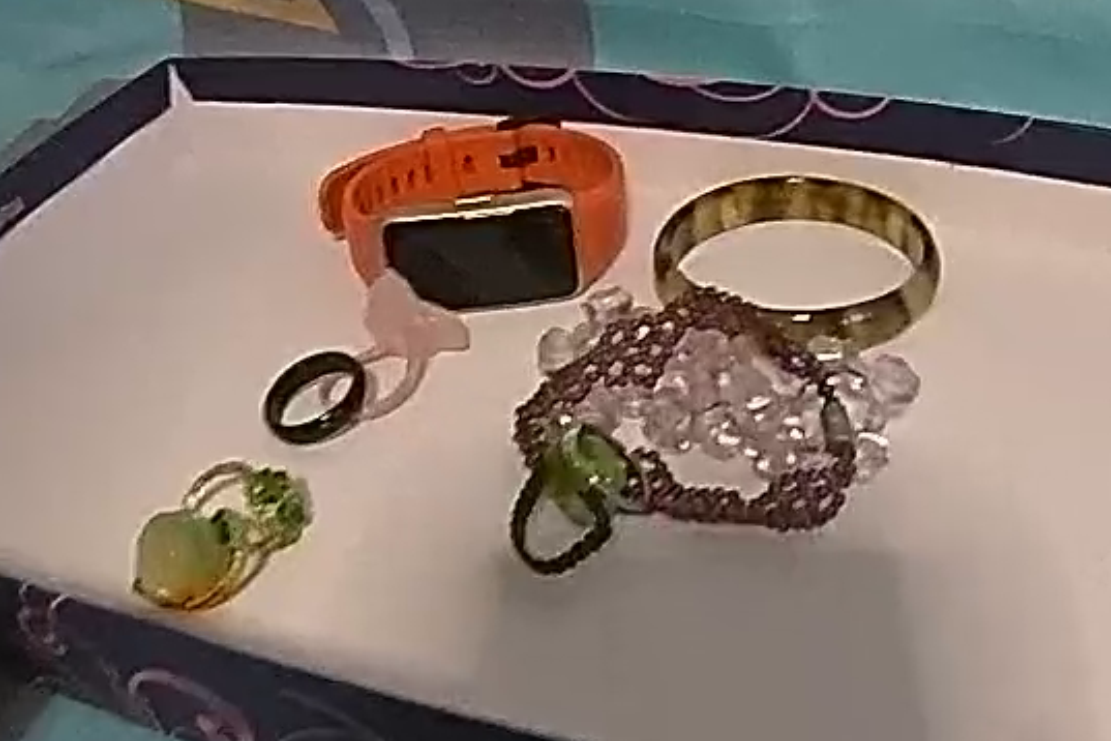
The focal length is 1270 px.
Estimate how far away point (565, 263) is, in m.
0.266
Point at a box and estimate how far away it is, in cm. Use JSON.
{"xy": [977, 721], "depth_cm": 18.5}
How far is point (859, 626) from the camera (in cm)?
19.9
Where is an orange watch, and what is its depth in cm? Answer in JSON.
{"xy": [518, 208], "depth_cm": 25.7}
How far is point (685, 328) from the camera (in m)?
0.237
